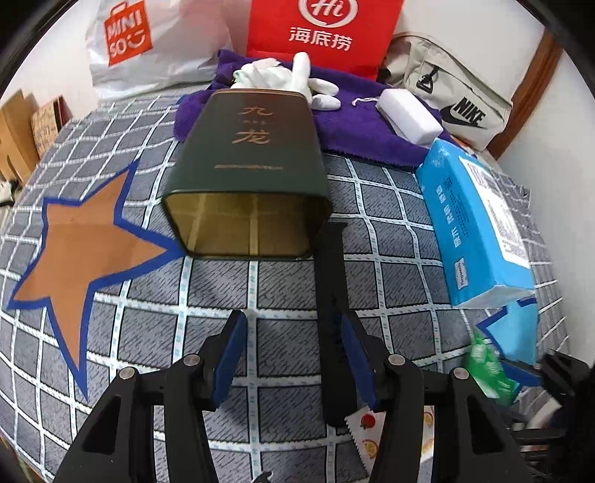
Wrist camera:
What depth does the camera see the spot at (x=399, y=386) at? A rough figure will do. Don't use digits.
Sixty-one millimetres.
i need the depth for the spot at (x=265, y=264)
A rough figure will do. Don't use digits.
One hundred forty-one millimetres.
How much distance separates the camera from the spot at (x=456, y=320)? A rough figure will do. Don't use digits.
One hundred forty-five millimetres.
